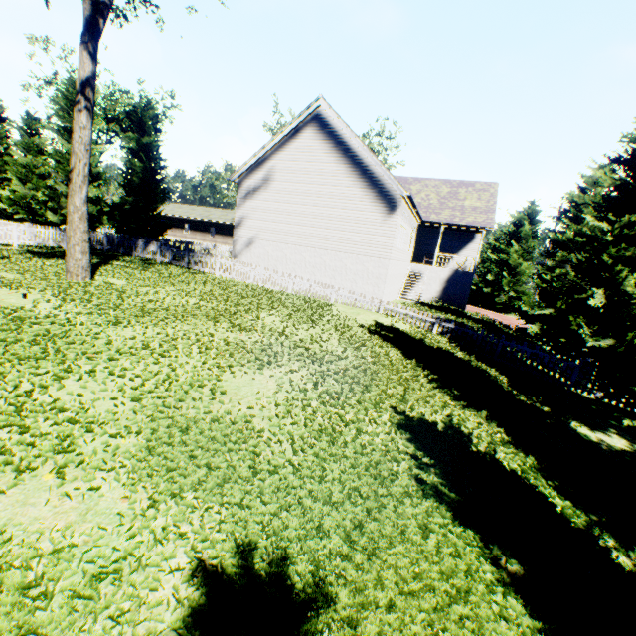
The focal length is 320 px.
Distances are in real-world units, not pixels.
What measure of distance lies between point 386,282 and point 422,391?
10.2 m

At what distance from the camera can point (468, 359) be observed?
1209 cm

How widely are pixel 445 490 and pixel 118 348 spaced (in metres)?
6.70

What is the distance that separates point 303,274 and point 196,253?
7.20 meters

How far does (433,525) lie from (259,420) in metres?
2.93

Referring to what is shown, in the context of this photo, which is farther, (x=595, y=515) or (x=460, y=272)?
(x=460, y=272)

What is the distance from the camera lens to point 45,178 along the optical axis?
30984mm

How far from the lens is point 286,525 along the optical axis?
354 cm

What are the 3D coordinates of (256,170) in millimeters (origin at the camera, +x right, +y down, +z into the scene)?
(-3715, -8969, 19328)

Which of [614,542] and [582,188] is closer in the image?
[614,542]

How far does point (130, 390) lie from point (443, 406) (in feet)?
21.9

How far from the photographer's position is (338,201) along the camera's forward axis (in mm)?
17766

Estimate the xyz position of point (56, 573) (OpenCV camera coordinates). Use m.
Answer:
(-2.19, 2.14, 2.66)

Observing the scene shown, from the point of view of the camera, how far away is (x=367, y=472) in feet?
15.6

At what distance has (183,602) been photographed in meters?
2.70

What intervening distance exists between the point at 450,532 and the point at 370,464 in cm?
133

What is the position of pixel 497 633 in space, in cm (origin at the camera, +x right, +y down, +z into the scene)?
(177, 312, 315)

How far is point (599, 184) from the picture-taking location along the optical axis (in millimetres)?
13070

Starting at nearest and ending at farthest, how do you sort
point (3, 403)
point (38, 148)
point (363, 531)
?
point (363, 531) < point (3, 403) < point (38, 148)

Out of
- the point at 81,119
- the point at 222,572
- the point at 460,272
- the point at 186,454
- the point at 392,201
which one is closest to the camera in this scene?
the point at 222,572

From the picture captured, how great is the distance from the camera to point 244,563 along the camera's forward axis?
3.14m

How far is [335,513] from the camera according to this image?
12.8 feet
